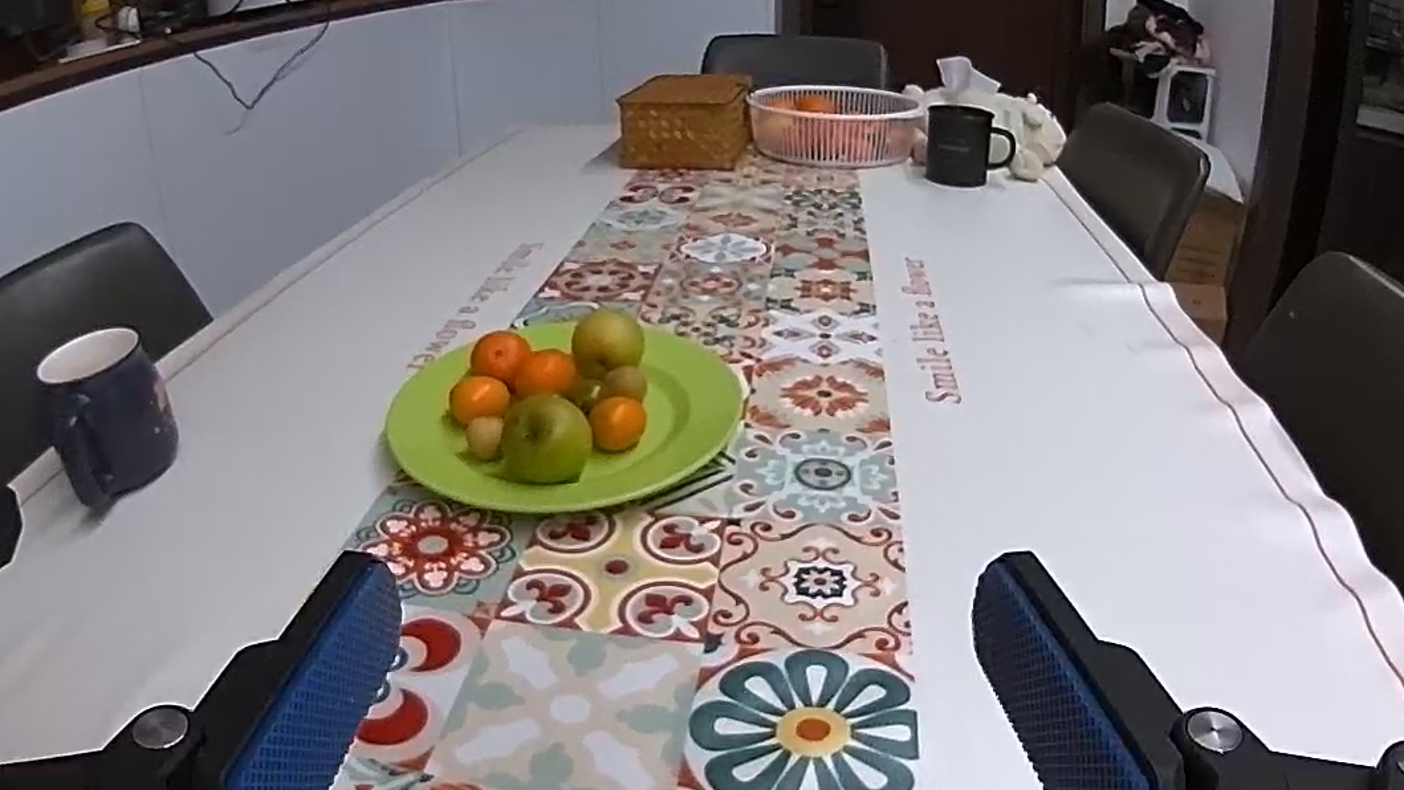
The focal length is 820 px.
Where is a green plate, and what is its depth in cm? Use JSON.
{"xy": [692, 394], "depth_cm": 52.1}
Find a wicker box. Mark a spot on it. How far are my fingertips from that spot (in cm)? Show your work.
Where the fingertips would meet: at (694, 553), depth ≈ 12.9 cm
Wicker box: at (678, 118), depth ≈ 105.8 cm
Forward = object depth − fingertip depth = 105.8 − 12.9 = 92.9 cm
Right of the fingertips ≈ -1.3 cm
Down from the fingertips ≈ -31.4 cm
Straight-line distance = √(forward² + right² + down²) = √(92.9² + (-1.3)² + (-31.4)²) = 98.1 cm
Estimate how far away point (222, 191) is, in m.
1.27
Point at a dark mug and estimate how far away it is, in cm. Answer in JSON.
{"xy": [112, 418], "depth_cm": 41.0}
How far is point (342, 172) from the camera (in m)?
1.65
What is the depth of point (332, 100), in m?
1.57
